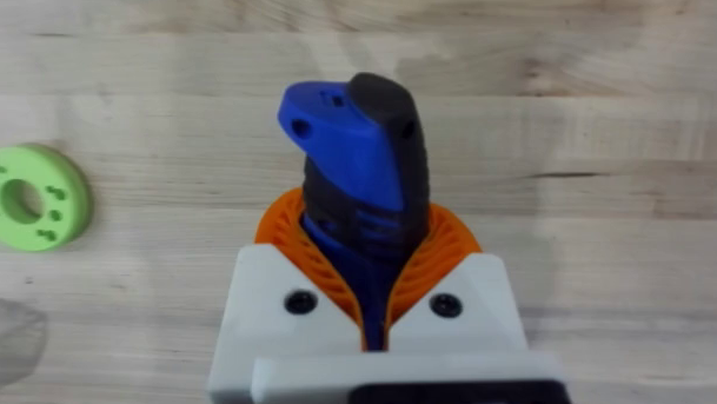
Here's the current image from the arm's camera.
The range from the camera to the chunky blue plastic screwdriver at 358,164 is 14.8 centimetres.
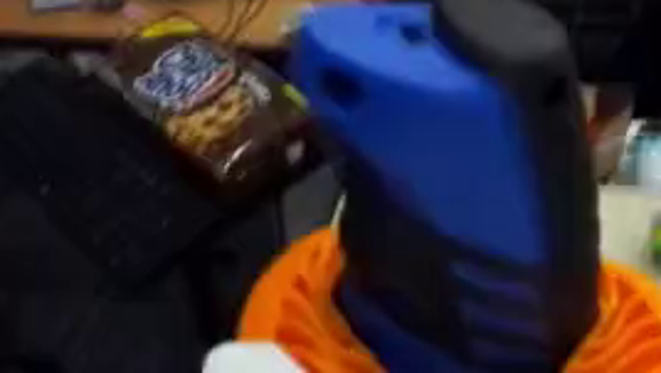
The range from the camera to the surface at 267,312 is 16.9 centimetres.
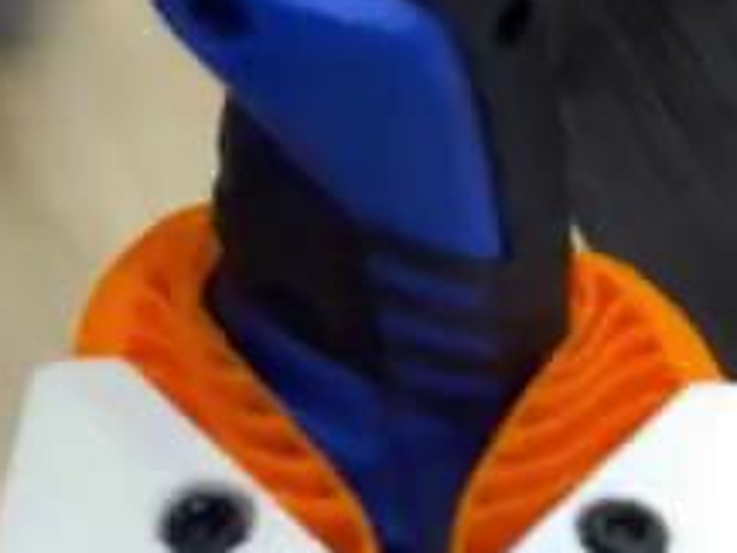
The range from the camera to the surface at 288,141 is 15.5 centimetres.
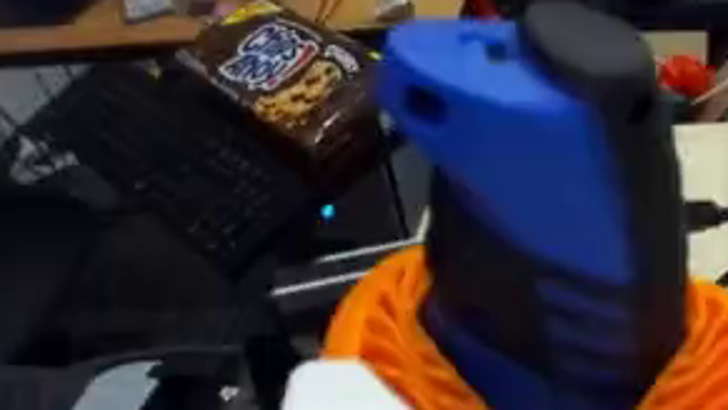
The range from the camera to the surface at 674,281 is 15.8 centimetres.
